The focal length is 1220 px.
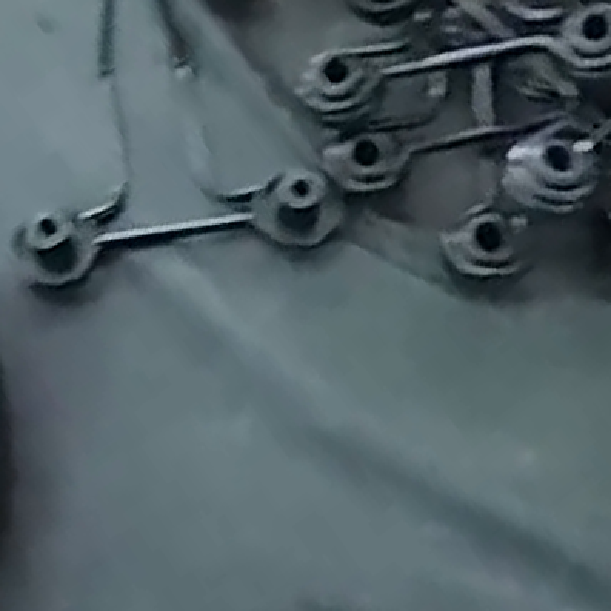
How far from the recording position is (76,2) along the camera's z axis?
64.4cm

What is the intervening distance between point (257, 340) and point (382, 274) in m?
0.07

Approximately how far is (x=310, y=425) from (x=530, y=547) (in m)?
0.12

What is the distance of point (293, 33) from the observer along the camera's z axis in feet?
2.15

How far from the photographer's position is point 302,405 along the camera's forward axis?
58.4 centimetres

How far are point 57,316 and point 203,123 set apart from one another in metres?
0.12

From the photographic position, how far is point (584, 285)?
1.983 feet

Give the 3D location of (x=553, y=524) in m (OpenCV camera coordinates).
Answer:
(0.113, 0.100, 0.566)

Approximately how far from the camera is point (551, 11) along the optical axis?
590mm

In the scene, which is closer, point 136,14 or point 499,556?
point 499,556

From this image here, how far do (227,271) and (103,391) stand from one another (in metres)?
0.08

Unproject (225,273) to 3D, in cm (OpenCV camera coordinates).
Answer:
(-4.0, -1.6, 60.0)

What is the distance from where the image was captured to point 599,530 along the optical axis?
1.865 ft

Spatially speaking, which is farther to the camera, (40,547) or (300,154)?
(300,154)

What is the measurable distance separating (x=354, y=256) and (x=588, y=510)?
0.537 ft

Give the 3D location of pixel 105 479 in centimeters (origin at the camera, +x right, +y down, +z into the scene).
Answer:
(-9.5, 8.3, 57.7)

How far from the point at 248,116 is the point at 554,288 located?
17.7 cm

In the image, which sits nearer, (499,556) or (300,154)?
(499,556)

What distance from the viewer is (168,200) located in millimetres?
610

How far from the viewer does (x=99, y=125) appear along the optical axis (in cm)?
62.3

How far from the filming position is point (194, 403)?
1.926 ft
